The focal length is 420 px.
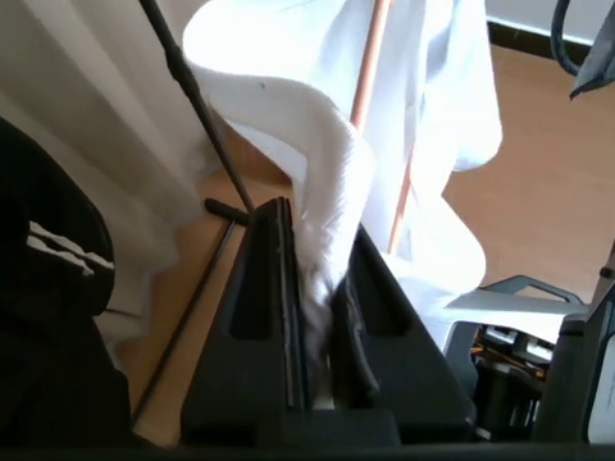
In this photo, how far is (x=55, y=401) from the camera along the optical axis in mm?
407

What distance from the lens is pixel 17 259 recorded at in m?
0.374

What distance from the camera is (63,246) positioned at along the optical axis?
462 mm

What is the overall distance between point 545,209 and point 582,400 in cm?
98.8

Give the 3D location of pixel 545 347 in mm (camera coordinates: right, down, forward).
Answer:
(524, 261, 967)

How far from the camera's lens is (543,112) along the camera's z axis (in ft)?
4.445

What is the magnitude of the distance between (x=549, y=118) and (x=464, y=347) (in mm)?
799

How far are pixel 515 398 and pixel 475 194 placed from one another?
59.8 centimetres

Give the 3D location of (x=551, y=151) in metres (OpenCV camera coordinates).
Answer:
(0.727, -0.236, 1.310)

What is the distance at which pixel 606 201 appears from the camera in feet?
4.068

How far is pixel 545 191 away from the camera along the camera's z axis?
1.272 metres

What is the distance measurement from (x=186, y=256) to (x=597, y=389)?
45.32 inches

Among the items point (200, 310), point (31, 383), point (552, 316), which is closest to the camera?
point (31, 383)

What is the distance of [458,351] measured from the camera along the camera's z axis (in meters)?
1.011

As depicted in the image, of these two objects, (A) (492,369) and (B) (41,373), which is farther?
(A) (492,369)

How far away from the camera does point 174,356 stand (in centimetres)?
125.8

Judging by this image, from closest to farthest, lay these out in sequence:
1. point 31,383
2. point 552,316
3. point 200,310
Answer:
point 31,383 < point 552,316 < point 200,310

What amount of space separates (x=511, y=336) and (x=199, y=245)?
913 mm

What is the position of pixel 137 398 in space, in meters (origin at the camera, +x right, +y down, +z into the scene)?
(-0.517, 0.513, 1.220)

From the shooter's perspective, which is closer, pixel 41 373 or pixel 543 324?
pixel 41 373

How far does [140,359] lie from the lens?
1.260m

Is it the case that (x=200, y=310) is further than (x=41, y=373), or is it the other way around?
(x=200, y=310)

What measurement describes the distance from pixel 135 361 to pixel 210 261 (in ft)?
1.280
